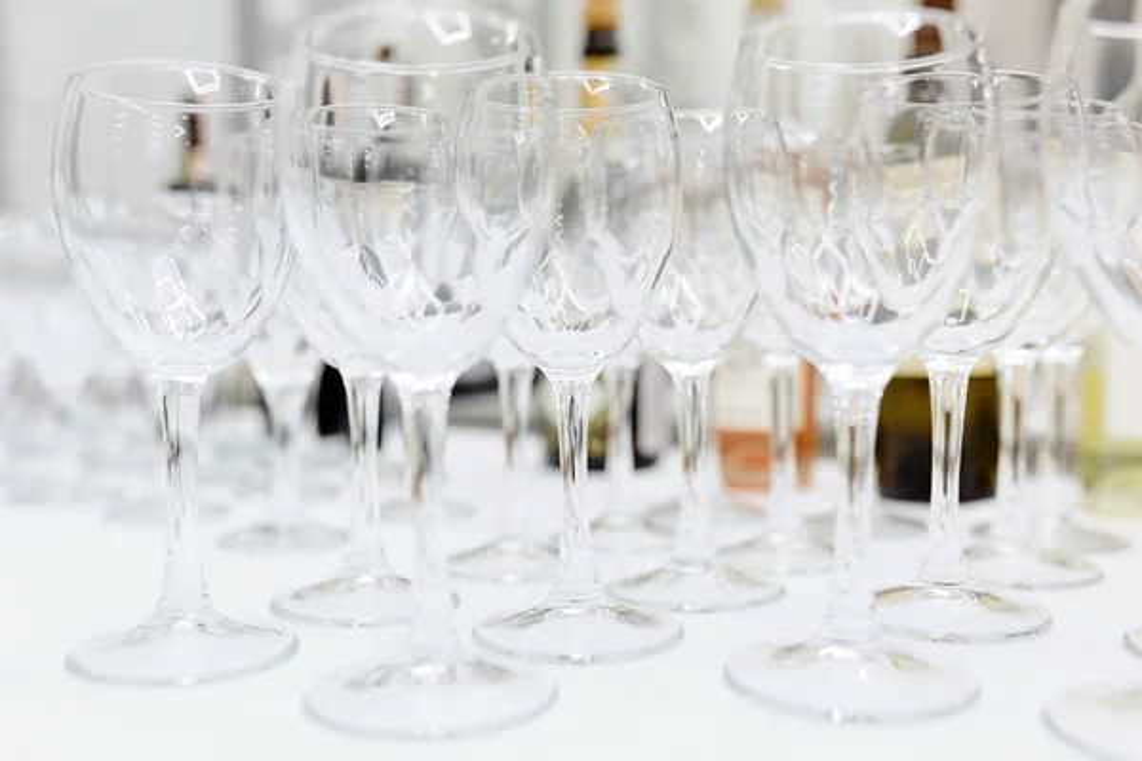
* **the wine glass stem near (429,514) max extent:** 2.8 inches
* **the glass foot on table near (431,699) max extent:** 2.5 inches
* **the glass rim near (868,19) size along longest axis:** 2.7 inches
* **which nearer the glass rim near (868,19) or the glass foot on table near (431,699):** the glass foot on table
